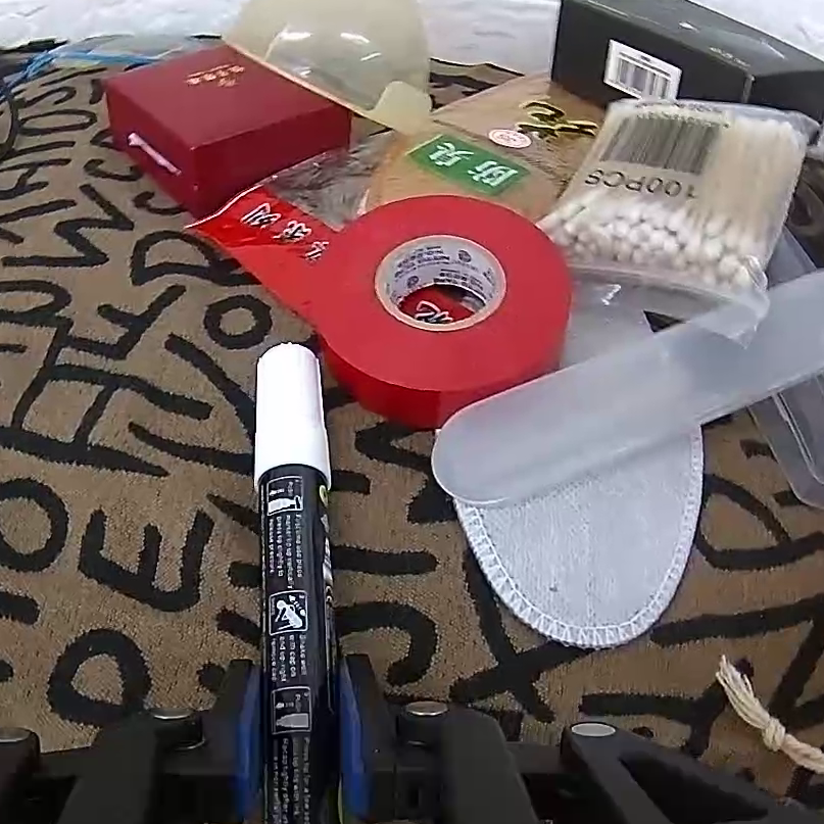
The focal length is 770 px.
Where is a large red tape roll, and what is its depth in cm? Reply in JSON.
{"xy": [428, 273], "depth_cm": 19.9}
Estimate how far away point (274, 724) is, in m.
0.125
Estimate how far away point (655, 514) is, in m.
0.169
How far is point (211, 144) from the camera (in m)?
0.219
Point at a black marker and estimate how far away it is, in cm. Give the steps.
Location: (297, 595)
Endpoints: (262, 618), (332, 616)
Size in the image = sqrt((332 - 262)^2 + (618 - 616)^2) = 70 px
True size ≈ 1.2 cm
Distance from the camera = focal length * true size / size in the image = 770 * 1.2 / 70 = 13.2 cm
